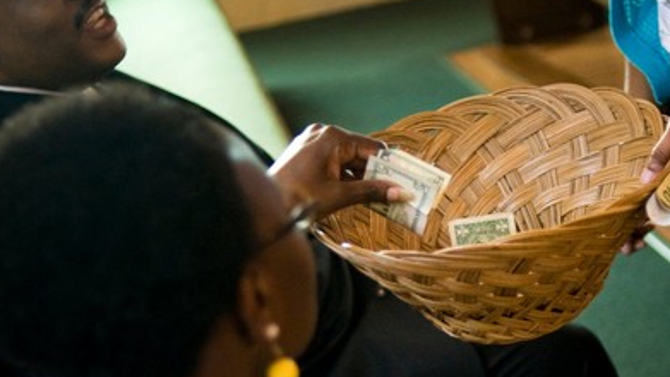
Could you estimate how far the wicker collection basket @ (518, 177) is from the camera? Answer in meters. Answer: Approximately 1.954 meters.
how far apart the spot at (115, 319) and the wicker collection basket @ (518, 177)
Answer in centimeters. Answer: Approximately 74.7 centimeters.
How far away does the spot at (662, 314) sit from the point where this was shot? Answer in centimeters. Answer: Close to 274.4 centimeters.
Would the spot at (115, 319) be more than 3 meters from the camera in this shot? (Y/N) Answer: N.
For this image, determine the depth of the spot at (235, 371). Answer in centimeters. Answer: 136.0 centimeters.
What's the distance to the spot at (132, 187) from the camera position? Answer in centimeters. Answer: Depth: 129.2 centimeters.
